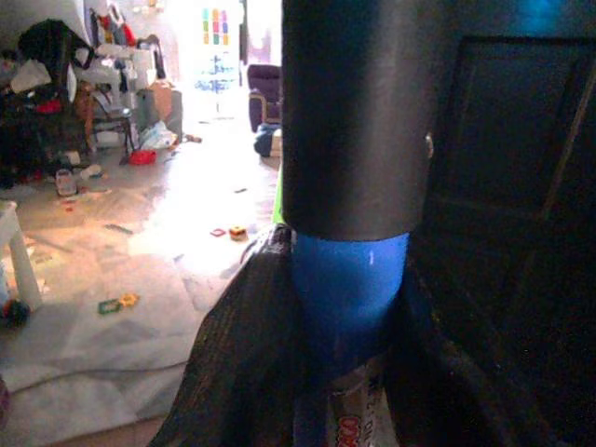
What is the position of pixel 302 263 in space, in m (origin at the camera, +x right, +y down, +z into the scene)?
(0.000, 0.008, 0.066)

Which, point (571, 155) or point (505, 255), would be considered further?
point (505, 255)

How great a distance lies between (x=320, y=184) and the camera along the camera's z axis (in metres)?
0.059

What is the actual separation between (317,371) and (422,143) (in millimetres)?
46

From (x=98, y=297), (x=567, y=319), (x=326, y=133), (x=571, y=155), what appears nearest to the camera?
(x=326, y=133)

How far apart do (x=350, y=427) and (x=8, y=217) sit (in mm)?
1423

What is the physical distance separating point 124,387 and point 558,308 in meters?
1.130

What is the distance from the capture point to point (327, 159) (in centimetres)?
5.8

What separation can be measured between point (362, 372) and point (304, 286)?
0.070ft

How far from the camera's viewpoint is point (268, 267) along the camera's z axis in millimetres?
67

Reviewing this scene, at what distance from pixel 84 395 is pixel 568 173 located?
129.1 centimetres

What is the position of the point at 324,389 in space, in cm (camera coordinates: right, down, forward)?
(0.5, 3.4, 7.5)

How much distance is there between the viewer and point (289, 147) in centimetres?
6.3

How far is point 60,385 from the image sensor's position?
1044 mm

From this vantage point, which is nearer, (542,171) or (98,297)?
(542,171)

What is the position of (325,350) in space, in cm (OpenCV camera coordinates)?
(0.5, 2.5, 7.1)

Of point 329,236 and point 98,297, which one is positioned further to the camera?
point 98,297

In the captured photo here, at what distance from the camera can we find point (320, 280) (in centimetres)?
6.5

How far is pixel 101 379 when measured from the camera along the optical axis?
1.066 m

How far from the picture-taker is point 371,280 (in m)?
0.064

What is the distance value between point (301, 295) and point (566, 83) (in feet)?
2.836

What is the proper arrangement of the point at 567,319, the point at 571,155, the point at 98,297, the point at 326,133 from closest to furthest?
the point at 326,133 → the point at 571,155 → the point at 567,319 → the point at 98,297

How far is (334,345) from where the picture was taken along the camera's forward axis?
0.229ft
